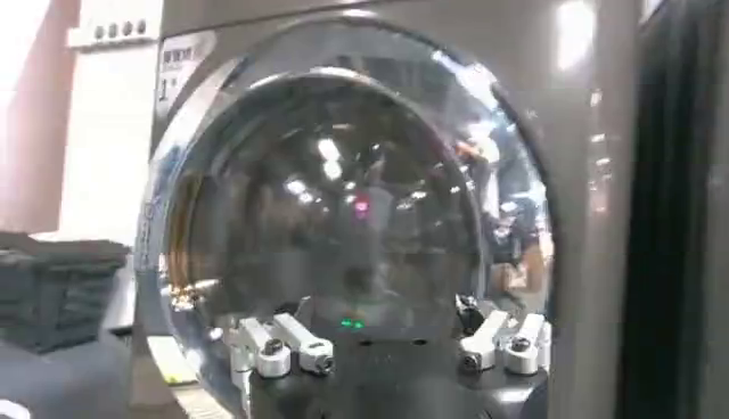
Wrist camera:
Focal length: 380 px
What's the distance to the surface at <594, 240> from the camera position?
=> Approximately 36.2 centimetres.
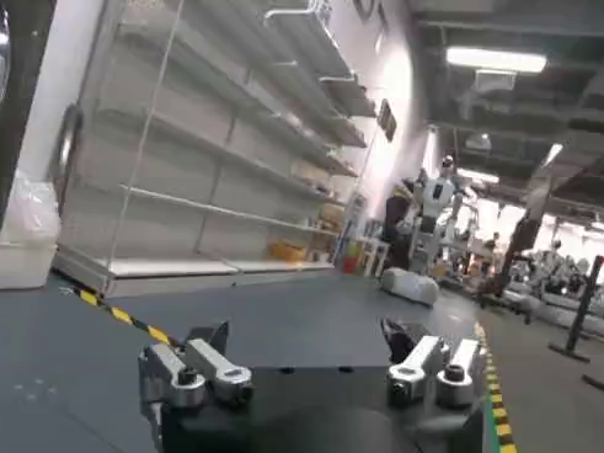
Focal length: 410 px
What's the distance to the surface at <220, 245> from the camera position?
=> Approximately 262.9 centimetres.
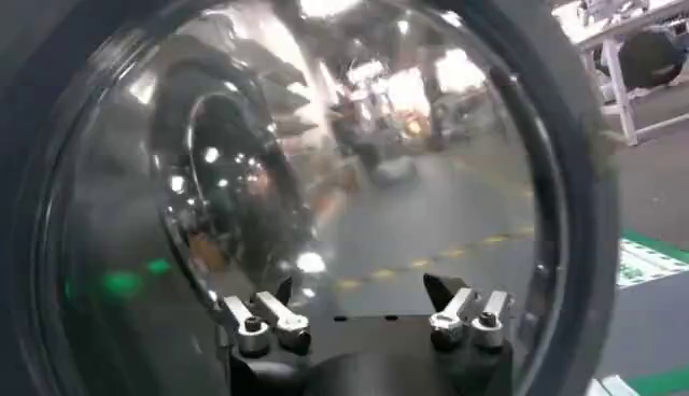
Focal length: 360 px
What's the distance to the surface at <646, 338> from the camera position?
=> Approximately 77.7 centimetres.
